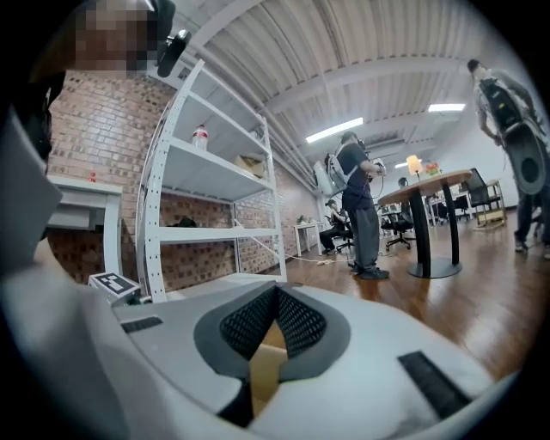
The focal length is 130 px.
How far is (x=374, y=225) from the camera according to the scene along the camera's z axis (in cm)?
104.5

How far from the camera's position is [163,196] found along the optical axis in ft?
2.909

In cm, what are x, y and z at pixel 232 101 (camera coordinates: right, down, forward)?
(-41.4, -114.0, 100.9)

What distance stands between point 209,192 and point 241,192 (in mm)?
305

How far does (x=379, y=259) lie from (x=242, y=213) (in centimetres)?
203.7

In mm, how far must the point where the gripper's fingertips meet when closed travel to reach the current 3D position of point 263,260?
1901

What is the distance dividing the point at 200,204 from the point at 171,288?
0.813 meters

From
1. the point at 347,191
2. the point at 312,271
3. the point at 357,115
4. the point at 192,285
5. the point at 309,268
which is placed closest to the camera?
the point at 192,285

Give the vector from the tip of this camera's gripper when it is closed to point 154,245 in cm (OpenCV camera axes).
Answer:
(-41.6, 5.0, 25.0)

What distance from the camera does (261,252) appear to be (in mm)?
1905

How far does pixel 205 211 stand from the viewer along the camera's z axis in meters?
1.233

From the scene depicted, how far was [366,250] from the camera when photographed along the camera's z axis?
3.495 ft

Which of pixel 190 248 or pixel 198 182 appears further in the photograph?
pixel 190 248

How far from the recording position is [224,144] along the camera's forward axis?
3.578 feet

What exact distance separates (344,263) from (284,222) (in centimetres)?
143.3

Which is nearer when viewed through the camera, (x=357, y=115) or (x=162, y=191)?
(x=162, y=191)

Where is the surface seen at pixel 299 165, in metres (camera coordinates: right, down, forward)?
(0.771, -1.548, 3.750)

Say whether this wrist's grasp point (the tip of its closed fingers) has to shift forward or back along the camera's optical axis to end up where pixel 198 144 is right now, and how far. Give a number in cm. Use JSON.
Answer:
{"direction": "forward", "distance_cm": 57.3}

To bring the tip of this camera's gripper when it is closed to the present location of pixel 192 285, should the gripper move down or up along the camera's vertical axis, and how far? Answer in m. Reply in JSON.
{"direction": "down", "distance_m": 0.571}

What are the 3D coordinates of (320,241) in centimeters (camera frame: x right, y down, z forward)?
(110.6, 60.4, 292.8)

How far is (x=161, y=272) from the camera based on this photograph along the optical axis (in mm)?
356

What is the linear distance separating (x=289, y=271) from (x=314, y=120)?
320.4 centimetres

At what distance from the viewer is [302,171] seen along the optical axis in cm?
412.7

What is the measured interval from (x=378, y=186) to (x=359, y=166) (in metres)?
4.458

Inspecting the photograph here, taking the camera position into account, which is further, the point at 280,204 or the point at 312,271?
the point at 280,204

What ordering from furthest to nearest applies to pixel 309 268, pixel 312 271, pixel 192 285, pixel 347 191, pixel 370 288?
pixel 309 268, pixel 312 271, pixel 347 191, pixel 192 285, pixel 370 288

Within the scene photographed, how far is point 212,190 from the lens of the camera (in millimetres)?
1086
